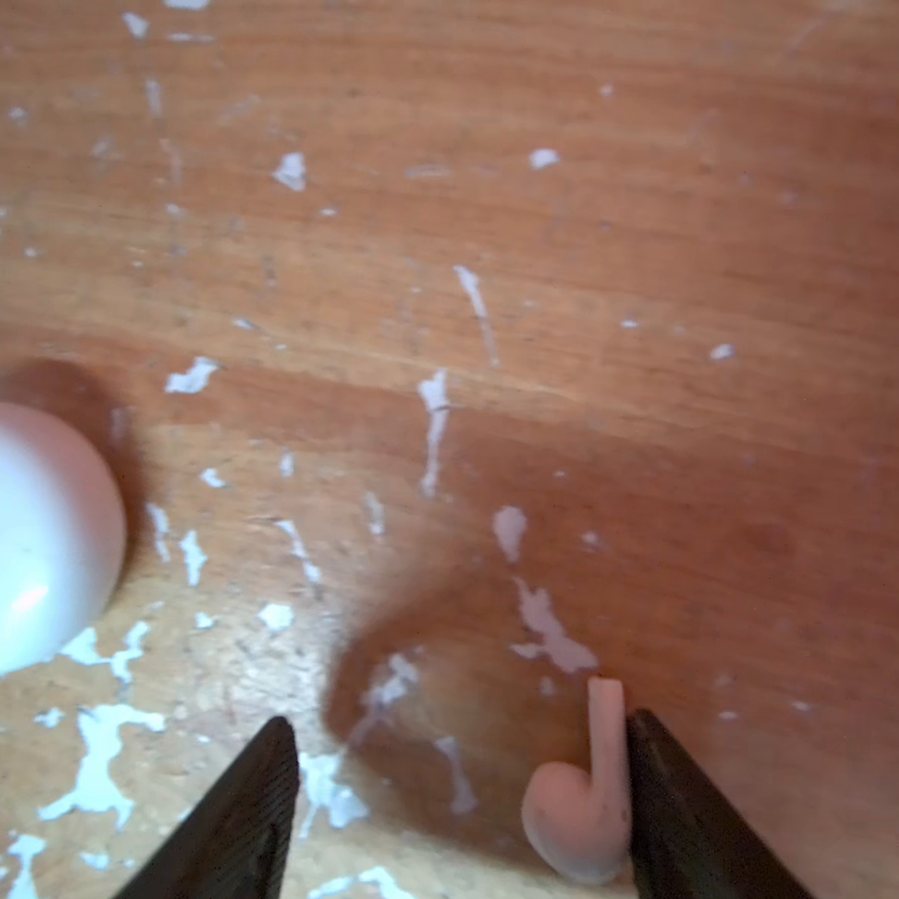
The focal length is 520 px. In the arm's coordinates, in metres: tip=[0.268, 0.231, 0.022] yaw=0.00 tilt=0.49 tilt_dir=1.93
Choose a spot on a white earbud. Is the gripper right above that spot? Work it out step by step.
White earbud: pixel (577, 807)
Where the gripper would land: (461, 716)
Offset right in the image ≈ 0.022 m
Offset up in the image ≈ -0.011 m
Image right, in the arm's axes = (cos(yaw), sin(yaw)) = (cos(0.00), sin(0.00)) = (1.000, 0.000)
Image up, in the arm's axes = (-sin(yaw), cos(yaw)) = (0.000, 1.000)
Move = offset right × image right + offset up × image up = 0.022 × (1.000, 0.000) + (-0.011) × (0.000, 1.000) = (0.022, -0.011) m
Target = tip + move = (0.268, 0.231) + (0.022, -0.011) = (0.290, 0.220) m
Length of the move = √(0.022² + (-0.011)²) = 0.025 m
Lined up (within 0.02 m)? 0.025 ≥ 0.02, so no
